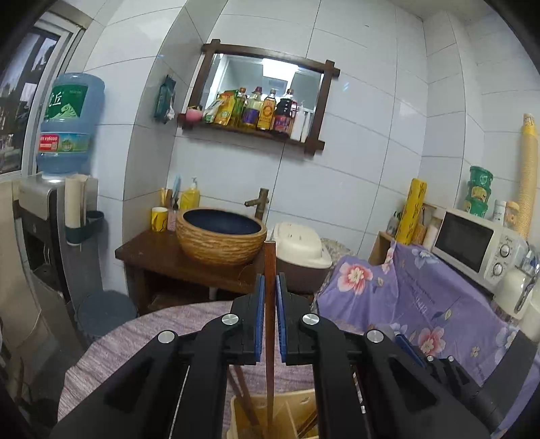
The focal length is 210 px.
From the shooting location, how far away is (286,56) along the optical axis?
0.826m

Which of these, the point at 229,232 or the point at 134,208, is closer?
the point at 134,208

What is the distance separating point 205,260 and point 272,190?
53.5cm

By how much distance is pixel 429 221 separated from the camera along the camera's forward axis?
34.50 inches

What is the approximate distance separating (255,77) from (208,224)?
0.827 metres

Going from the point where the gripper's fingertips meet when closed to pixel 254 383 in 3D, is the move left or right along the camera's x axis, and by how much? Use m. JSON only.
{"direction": "left", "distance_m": 0.031}

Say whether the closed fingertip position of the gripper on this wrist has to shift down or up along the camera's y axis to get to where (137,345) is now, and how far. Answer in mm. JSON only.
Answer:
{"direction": "down", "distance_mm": 220}

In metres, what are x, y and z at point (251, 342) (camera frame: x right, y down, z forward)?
(-0.007, 0.043, 0.068)

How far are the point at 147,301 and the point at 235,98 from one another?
1.020 meters

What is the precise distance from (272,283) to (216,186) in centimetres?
101.8

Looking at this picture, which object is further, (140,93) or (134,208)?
(134,208)

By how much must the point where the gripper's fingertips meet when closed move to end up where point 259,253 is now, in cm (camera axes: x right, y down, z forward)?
(-4.9, 8.8, 80.7)

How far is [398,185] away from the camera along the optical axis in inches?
43.04

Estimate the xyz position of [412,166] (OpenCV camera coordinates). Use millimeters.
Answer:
(909, -386, 1059)

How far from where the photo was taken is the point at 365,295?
2.274 feet

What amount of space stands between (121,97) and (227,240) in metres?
0.733

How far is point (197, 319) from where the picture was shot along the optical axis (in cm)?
46.6

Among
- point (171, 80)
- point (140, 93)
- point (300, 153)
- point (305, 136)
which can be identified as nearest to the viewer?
point (140, 93)

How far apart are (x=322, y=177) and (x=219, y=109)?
64.3cm

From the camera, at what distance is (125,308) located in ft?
2.239

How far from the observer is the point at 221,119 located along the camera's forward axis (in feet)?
2.896

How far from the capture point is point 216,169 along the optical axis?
3.399 feet

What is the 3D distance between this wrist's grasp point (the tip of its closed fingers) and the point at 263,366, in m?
0.364

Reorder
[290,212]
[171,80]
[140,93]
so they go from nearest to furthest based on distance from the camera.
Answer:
1. [140,93]
2. [171,80]
3. [290,212]

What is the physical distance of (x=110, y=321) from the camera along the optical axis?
1.888 ft

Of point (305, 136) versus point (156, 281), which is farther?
point (305, 136)

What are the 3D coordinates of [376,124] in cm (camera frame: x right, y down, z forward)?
(61.5, -59.4, 98.9)
